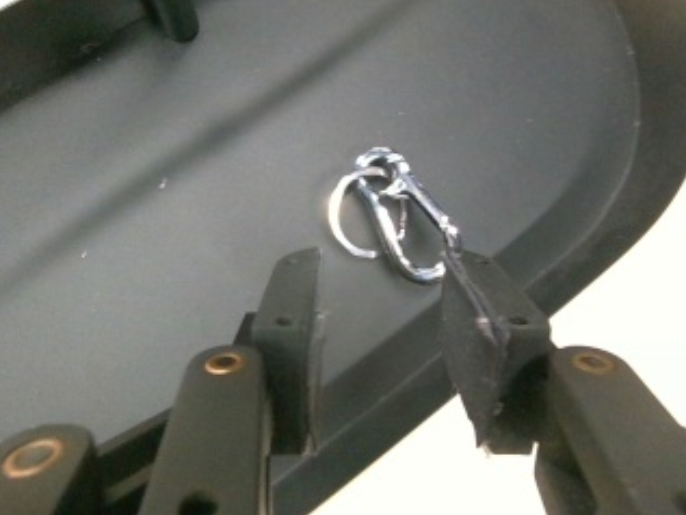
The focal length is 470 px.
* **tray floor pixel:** (150, 215)
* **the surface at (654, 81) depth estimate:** 17.6cm.
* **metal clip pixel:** (397, 215)
